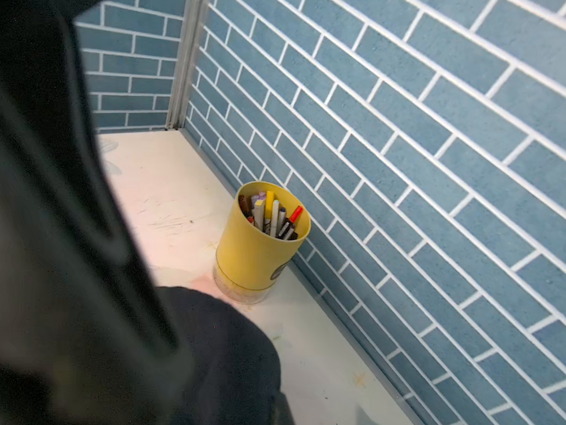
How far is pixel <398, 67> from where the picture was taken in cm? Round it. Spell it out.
Forty-four centimetres.
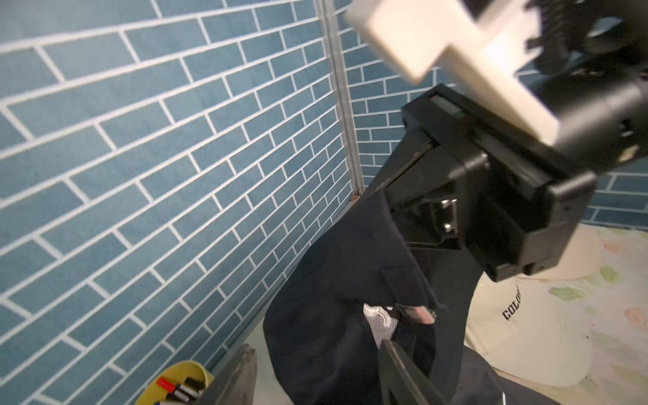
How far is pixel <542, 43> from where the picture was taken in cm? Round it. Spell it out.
Nine centimetres.
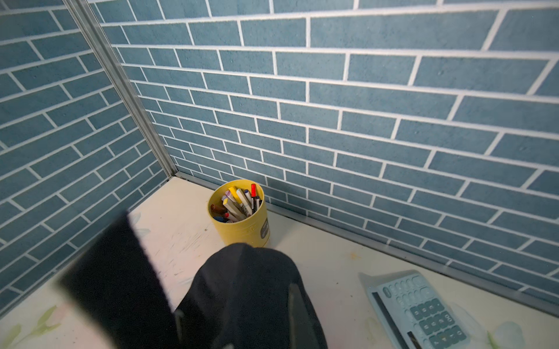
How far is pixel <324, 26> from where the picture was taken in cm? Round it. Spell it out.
Twenty-eight centimetres.
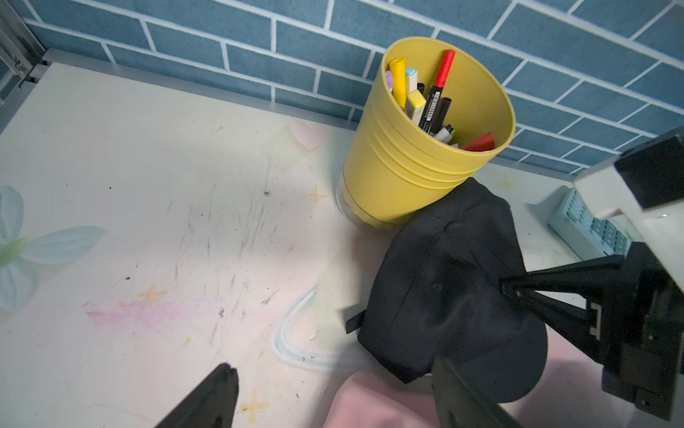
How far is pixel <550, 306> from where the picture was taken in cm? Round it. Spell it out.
Eighteen centimetres.
